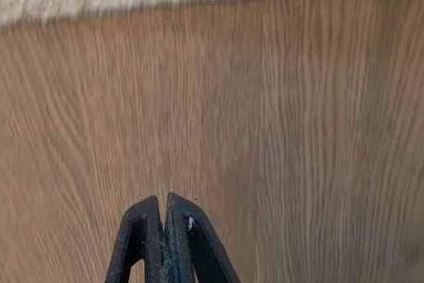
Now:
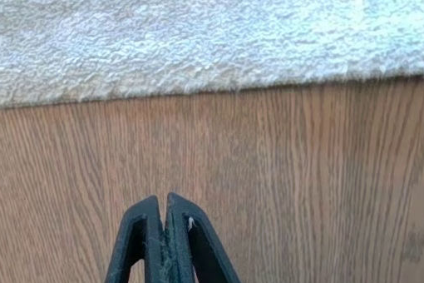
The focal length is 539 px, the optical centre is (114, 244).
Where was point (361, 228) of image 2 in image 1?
[378, 146]
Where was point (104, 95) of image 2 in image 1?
[73, 13]
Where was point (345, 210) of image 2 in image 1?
[362, 127]
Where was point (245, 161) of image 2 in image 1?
[248, 80]
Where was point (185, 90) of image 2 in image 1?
[174, 1]
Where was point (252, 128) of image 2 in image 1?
[256, 40]
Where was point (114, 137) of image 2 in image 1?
[90, 61]
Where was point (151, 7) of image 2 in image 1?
out of view
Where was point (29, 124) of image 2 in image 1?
out of view
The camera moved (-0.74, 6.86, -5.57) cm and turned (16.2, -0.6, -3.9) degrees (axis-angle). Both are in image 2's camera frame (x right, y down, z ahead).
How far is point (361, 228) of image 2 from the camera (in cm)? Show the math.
Match in image 1: (378, 146)
Lens distortion: small
Corrected for the turn = (378, 146) rotated by (-16.2, 0.6, 3.9) degrees = (384, 318)
Shift in y = 318 - 228 = 90 px
Pixels from centre = 318 - 244 = 74 px
Depth = (focal length × move down - pixels from centre × move ahead) / shift = (539 × 6.86 - 74 × (-5.57)) / 90 = (3697.54 - (-412.18)) / 90 = 4109.72 / 90 = 45.7 cm
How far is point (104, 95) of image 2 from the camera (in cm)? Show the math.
Match in image 1: (73, 13)
Lens distortion: small
Corrected for the turn = (73, 13) rotated by (-16.2, 0.6, 3.9) degrees = (91, 176)
Shift in y = 176 - 95 = 81 px
Pixels from centre = 176 - 244 = -68 px
Depth = (focal length × move down - pixels from centre × move ahead) / shift = (539 × 6.86 - (-68) × (-5.57)) / 81 = (3697.54 - 378.76) / 81 = 3318.78 / 81 = 41.0 cm
